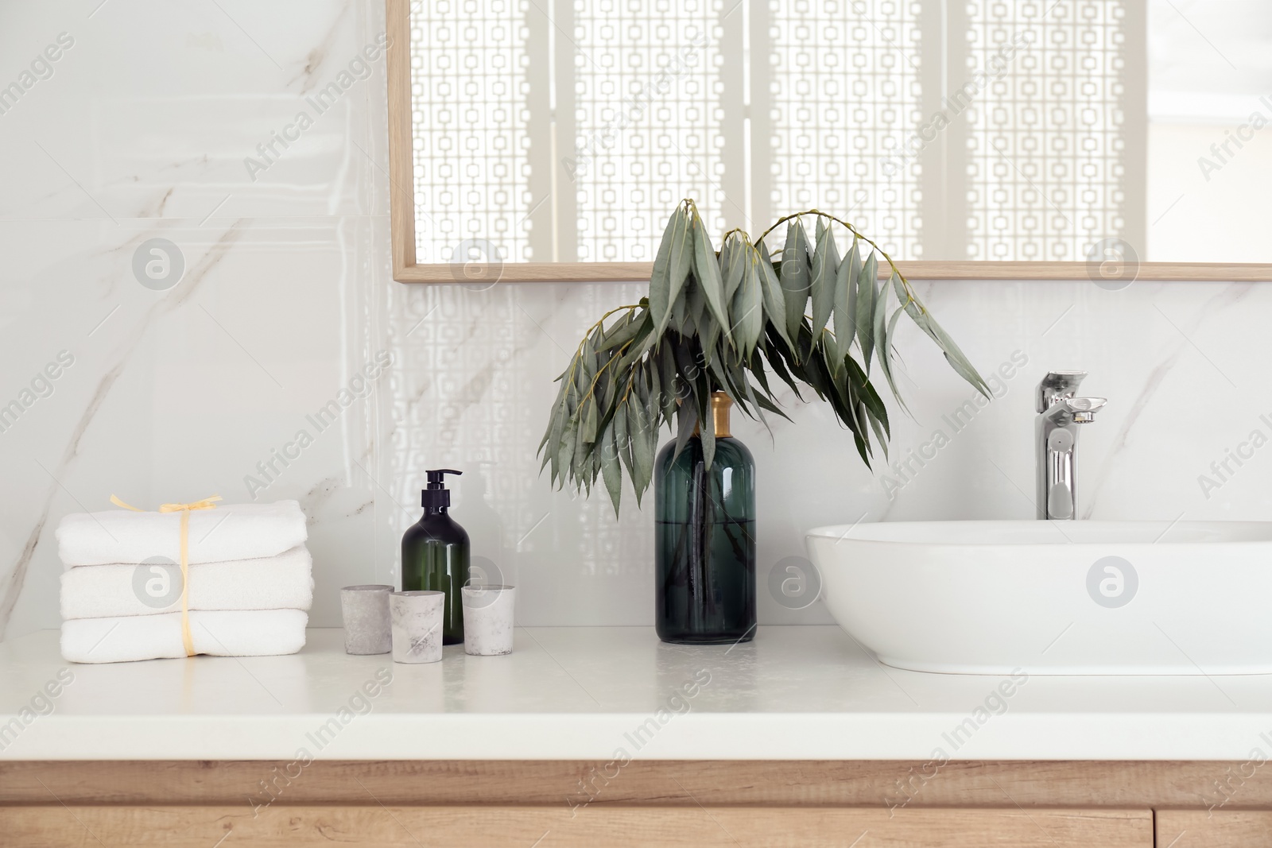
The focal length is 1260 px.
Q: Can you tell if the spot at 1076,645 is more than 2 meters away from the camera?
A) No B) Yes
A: A)
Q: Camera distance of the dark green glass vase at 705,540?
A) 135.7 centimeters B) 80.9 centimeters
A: A)
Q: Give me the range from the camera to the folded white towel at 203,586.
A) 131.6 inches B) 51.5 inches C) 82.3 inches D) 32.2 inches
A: B)
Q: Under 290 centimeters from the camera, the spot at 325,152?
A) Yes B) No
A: A)
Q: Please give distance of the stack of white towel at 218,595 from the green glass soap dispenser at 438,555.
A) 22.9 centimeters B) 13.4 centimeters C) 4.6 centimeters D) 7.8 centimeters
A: A)
